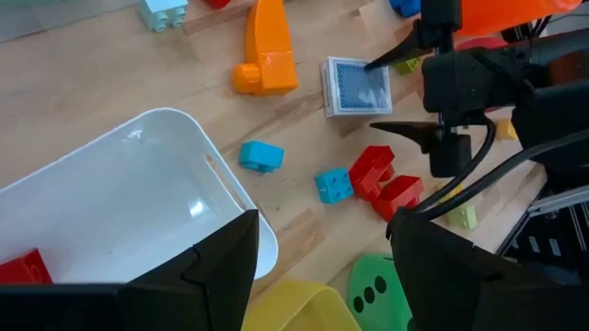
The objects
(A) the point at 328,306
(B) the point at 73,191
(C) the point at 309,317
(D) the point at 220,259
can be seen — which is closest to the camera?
(D) the point at 220,259

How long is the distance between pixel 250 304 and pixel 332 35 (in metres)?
0.313

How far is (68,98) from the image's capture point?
0.229m

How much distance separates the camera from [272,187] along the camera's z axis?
0.310 meters

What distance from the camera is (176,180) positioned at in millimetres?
262

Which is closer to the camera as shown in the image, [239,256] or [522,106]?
[239,256]

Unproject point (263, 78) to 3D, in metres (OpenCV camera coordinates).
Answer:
(-0.031, -0.083, 0.275)

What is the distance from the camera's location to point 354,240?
359 mm

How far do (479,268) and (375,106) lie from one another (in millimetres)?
317

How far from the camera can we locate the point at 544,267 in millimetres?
703

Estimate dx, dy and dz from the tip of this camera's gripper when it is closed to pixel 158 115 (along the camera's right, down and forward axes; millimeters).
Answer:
(-99, -53, 80)

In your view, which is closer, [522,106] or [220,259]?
[220,259]

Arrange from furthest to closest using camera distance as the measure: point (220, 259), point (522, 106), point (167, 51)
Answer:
point (167, 51), point (522, 106), point (220, 259)

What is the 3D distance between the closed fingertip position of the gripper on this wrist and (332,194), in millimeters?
215

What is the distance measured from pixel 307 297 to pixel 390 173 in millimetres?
182

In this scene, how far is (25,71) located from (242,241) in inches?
9.70

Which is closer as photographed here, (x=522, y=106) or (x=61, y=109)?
(x=522, y=106)

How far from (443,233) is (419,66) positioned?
1.335 ft

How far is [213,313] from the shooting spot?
0.210 feet

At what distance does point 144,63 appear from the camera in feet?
0.839

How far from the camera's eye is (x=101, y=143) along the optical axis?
0.177 metres

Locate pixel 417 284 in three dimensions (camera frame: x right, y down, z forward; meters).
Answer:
(0.034, 0.033, 0.085)

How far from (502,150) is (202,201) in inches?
20.85

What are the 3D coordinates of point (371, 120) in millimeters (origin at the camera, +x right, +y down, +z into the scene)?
(95, -60, 379)

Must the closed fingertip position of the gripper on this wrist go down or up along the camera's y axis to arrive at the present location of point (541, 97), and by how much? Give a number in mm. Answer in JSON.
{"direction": "up", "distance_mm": 65}

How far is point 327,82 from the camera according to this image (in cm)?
33.6

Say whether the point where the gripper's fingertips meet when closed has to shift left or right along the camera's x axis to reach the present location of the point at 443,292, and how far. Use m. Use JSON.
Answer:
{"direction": "right", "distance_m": 0.026}
